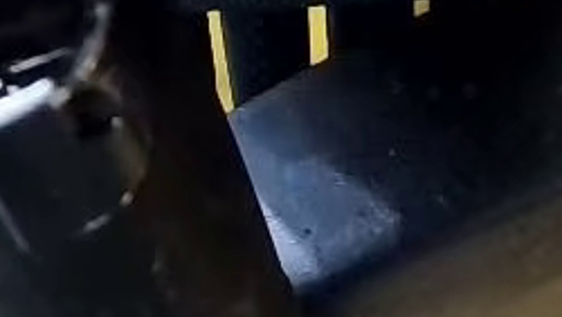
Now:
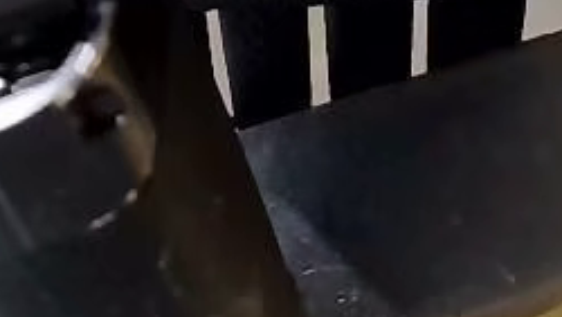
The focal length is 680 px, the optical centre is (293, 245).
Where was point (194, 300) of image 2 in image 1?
on the gripper
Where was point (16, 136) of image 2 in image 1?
on the gripper
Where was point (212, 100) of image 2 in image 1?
on the gripper
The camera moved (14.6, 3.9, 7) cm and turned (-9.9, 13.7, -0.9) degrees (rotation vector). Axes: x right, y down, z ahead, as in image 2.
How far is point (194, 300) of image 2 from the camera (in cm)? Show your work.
In image 1: it moves with the camera, so can't triangulate
Depth ~ 6.3 cm
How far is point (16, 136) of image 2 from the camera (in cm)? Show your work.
In image 1: it moves with the camera, so can't triangulate
Depth ~ 5.1 cm
